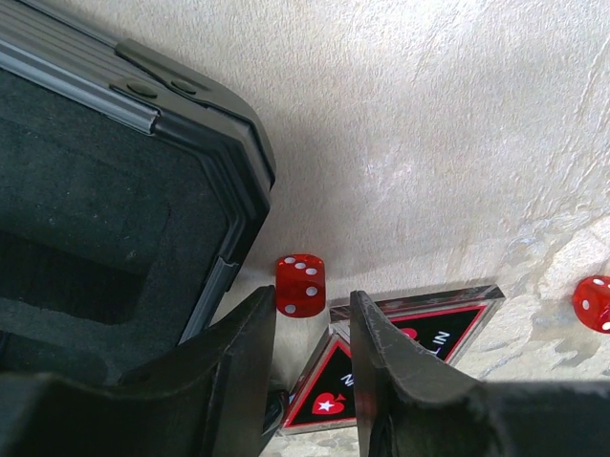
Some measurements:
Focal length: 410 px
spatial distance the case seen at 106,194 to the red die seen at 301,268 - 2.8 inches.
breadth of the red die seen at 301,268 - 0.7 inches.
